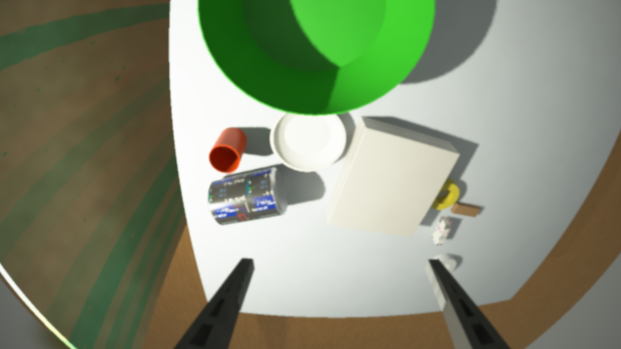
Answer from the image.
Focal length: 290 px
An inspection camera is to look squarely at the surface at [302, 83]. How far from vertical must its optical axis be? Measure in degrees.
69

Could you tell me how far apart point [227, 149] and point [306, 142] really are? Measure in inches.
4.8

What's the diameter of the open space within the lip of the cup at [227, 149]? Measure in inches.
1.7

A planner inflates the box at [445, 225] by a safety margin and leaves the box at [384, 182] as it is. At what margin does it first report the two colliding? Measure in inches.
2.8

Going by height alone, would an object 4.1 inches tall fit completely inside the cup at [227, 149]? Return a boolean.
False

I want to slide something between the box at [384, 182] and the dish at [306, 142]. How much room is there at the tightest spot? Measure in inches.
0.5

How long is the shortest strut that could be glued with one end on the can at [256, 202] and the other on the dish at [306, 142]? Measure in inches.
0.6

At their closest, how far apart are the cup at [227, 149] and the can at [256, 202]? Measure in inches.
0.9

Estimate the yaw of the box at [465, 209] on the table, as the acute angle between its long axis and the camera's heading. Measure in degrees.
73

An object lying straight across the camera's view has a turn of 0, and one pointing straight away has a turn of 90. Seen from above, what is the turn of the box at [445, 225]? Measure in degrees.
86

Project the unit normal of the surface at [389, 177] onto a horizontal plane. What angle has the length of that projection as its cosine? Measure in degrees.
90

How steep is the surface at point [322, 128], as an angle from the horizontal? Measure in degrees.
0

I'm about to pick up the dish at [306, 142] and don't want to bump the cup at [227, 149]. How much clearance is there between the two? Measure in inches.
1.5

